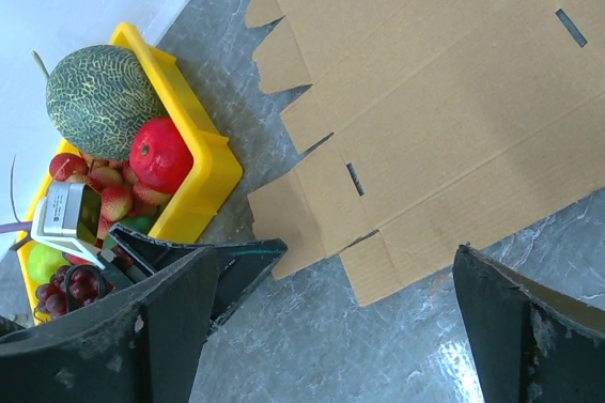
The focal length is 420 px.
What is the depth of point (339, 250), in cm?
33.8
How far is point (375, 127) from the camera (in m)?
0.328
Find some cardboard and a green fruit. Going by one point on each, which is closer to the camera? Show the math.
Cardboard: pixel (485, 79), depth ~ 28.0 cm
Green fruit: pixel (101, 93), depth ~ 39.5 cm
Compare the depths: 28.0 < 39.5
Closer: cardboard
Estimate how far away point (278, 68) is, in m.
0.384
